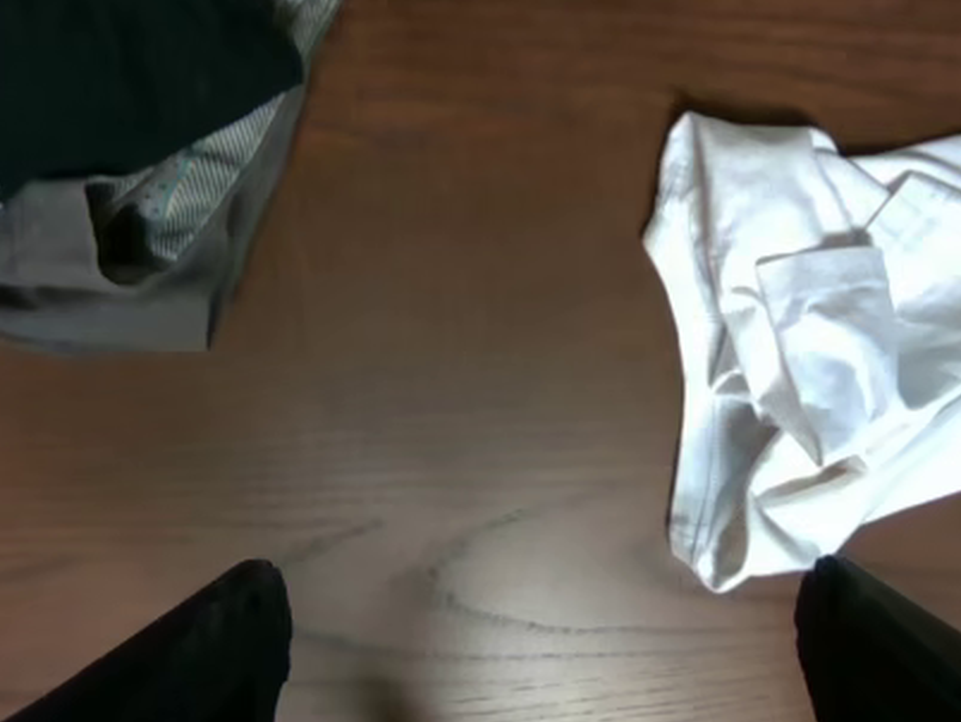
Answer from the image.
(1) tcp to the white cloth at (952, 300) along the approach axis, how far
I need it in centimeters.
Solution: 28.2cm
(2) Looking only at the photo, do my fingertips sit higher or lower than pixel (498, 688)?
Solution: higher
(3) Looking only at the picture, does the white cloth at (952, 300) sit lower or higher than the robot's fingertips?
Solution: higher
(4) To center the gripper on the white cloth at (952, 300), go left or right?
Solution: right
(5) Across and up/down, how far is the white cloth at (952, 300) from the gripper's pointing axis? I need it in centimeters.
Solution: 20.3cm right, then 8.7cm down
